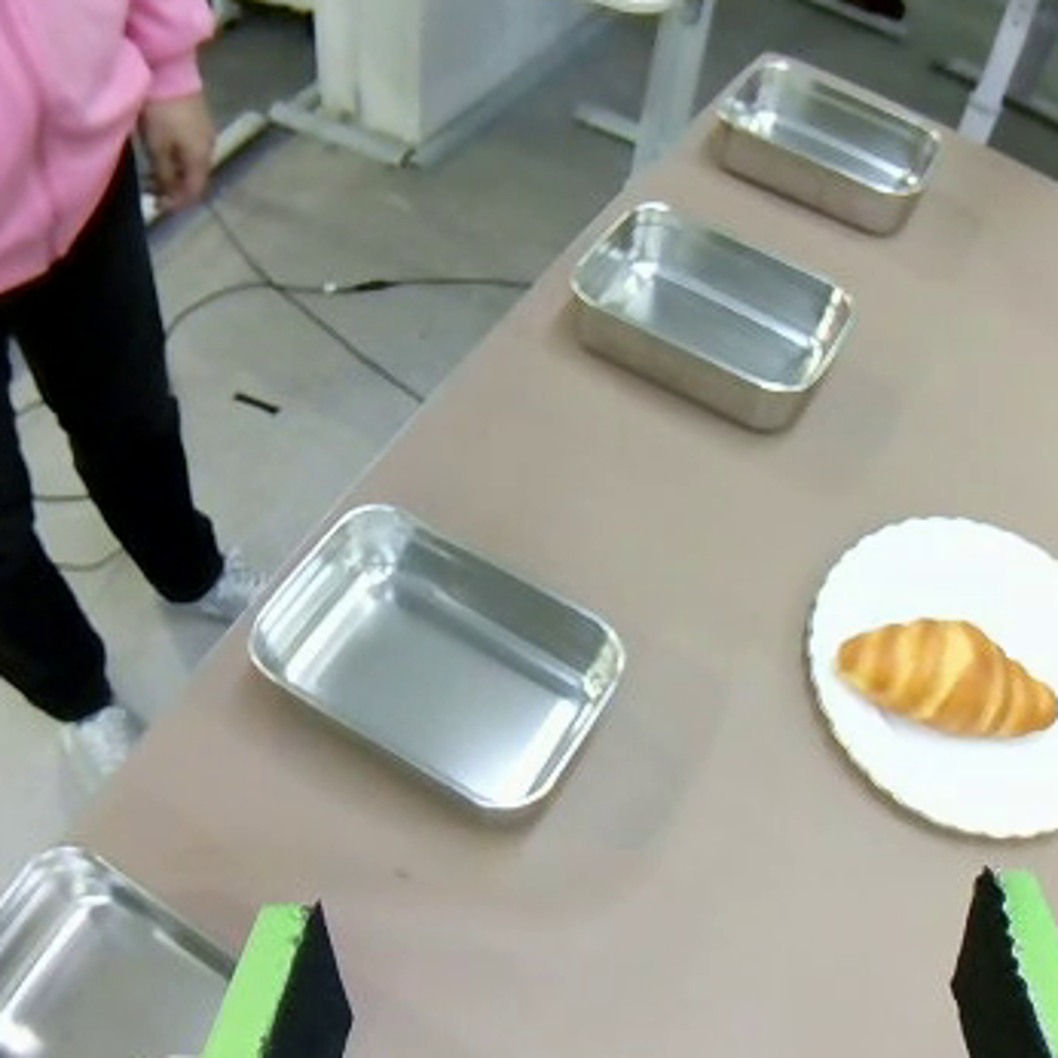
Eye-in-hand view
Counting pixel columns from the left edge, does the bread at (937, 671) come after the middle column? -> yes
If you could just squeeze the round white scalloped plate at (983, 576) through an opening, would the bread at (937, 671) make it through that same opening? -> yes
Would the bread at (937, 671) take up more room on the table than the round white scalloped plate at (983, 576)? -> no
